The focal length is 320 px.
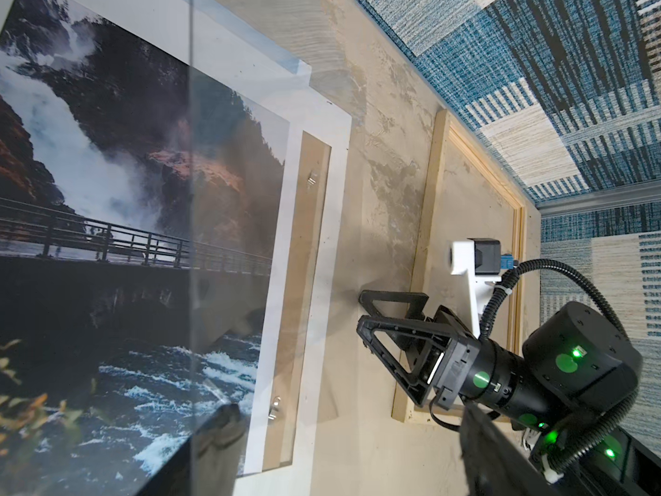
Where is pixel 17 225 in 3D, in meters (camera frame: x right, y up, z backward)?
(-0.188, 0.013, -0.200)

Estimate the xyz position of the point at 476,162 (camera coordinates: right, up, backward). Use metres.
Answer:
(0.274, 0.151, -0.570)

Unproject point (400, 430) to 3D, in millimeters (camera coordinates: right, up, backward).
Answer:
(89, -213, -394)

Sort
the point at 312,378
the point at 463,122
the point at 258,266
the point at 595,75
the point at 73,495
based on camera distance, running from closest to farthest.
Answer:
the point at 73,495, the point at 258,266, the point at 312,378, the point at 595,75, the point at 463,122

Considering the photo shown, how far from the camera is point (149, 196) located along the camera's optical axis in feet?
0.80

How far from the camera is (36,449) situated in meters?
0.20

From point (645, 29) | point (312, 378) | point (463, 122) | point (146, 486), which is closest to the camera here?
point (146, 486)

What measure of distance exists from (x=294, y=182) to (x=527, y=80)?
0.45 meters

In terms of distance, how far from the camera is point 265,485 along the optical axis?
28.1 centimetres

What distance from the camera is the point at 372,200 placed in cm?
39.6

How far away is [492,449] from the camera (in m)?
0.07

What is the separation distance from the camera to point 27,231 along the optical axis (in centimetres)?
20.3

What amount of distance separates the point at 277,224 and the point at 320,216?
53 mm

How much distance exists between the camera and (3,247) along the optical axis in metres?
0.20

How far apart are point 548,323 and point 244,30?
1.242 ft

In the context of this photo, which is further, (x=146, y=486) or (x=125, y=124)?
(x=125, y=124)

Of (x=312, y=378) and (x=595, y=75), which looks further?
(x=595, y=75)

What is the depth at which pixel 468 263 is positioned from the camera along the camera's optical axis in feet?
0.94

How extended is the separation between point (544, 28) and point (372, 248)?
15.20 inches

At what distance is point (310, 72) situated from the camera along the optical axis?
349mm

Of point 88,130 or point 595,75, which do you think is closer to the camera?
point 88,130

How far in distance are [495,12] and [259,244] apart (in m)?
0.44

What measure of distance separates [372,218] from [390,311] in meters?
0.11
